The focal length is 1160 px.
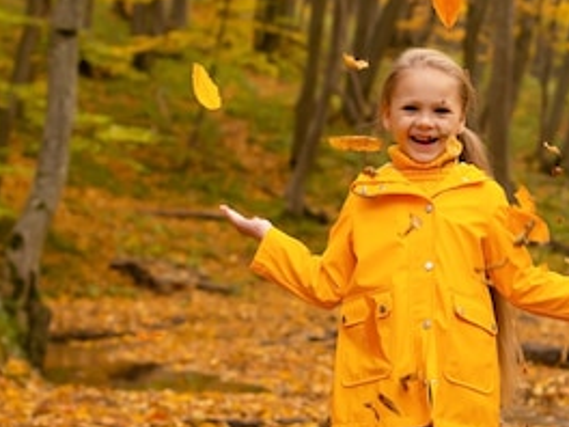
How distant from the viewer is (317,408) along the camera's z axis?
8.06m

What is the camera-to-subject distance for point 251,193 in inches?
781

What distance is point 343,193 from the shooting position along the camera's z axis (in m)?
20.5

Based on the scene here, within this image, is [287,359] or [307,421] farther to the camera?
[287,359]

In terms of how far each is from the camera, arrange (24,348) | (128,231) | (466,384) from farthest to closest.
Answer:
(128,231), (24,348), (466,384)

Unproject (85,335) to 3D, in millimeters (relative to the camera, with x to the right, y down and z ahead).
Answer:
(-2077, 1283, 12454)

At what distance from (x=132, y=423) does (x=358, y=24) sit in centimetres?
1618

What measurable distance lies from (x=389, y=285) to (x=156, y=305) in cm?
1135

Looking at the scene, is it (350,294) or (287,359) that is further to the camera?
(287,359)

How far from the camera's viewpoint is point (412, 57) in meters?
3.35

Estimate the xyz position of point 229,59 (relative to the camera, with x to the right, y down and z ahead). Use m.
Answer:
(-0.89, -2.53, 19.41)

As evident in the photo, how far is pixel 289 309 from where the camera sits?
14.4m

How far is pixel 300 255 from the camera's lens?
3.39 metres

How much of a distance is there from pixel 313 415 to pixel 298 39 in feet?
53.4

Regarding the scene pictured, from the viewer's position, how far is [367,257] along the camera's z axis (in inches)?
128

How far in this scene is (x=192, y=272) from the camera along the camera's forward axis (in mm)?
16065

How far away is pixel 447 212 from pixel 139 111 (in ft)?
61.2

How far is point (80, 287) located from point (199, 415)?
7.65 metres

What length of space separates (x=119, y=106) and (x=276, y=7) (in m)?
3.78

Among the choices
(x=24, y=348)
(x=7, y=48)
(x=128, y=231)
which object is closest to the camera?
(x=24, y=348)

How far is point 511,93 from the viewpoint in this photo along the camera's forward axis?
532 inches

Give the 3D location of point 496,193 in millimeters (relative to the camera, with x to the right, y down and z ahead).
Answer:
(620, -61, 3355)

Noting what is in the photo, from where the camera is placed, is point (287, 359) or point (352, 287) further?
point (287, 359)
